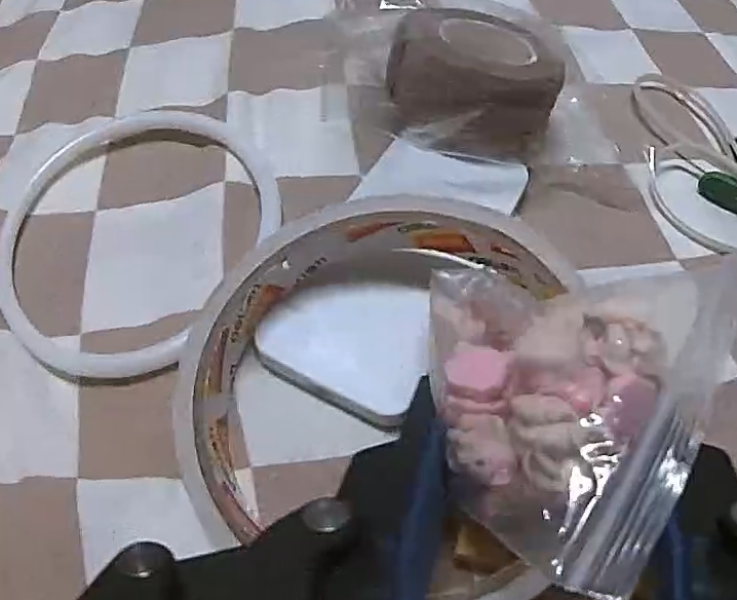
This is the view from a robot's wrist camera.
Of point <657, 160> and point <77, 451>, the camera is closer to point <77, 451>.
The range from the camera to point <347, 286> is 145 mm.
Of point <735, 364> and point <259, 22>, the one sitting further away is point <259, 22>.
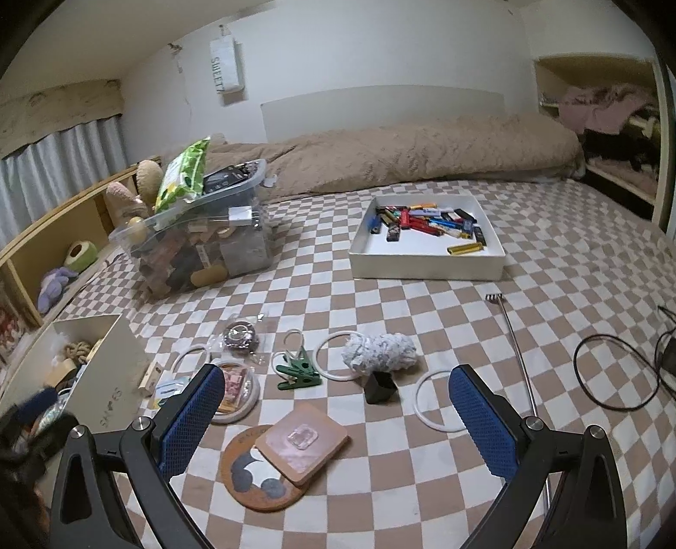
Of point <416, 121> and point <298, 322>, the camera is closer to point <298, 322>.
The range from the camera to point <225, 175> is 499 mm.
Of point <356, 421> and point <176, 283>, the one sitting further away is point <176, 283>.
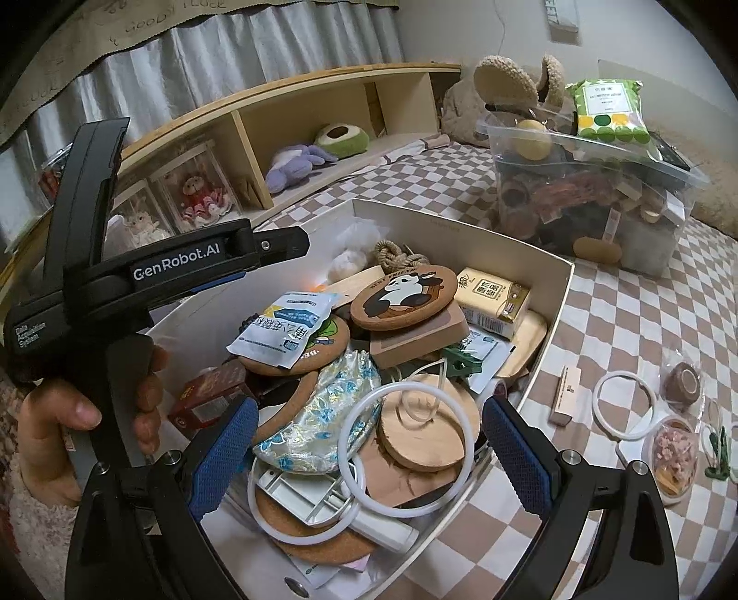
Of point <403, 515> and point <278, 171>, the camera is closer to point <403, 515>.
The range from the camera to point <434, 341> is 197 mm.
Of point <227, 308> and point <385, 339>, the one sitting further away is point <227, 308>.
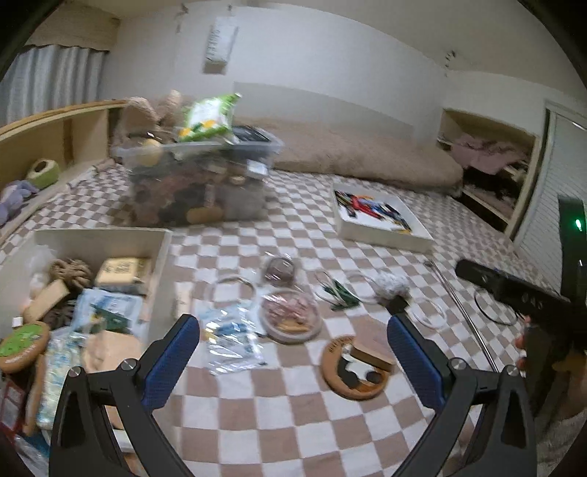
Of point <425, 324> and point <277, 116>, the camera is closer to point <425, 324>.
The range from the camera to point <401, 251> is 529 mm.
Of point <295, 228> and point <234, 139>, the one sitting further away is point <295, 228>.
